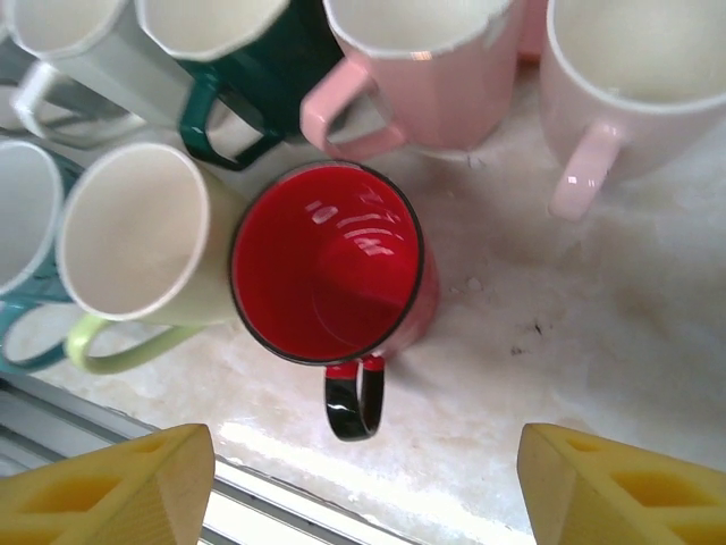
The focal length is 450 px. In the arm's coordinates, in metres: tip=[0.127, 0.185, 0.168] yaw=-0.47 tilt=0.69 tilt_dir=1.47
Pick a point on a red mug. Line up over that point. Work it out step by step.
Red mug: pixel (323, 267)
Where the gripper would land: (449, 394)
Gap right in the picture ~ -0.070 m
Gap up in the picture ~ 0.073 m
Picture right, in the arm's axes = (cos(yaw), sin(yaw)) = (cos(-0.47), sin(-0.47)) = (0.892, -0.453)
Picture up, in the arm's axes = (-sin(yaw), cos(yaw)) = (0.453, 0.892)
Move = gap right * picture right + gap up * picture up = -0.070 * (0.892, -0.453) + 0.073 * (0.453, 0.892) = (-0.029, 0.097) m
Goal = tip + move = (0.127, 0.185) + (-0.029, 0.097) = (0.098, 0.282) m
Distance to move = sqrt((-0.029)**2 + 0.097**2) = 0.101 m
Lined up already (within 0.02 m)? 0.101 >= 0.02, so no
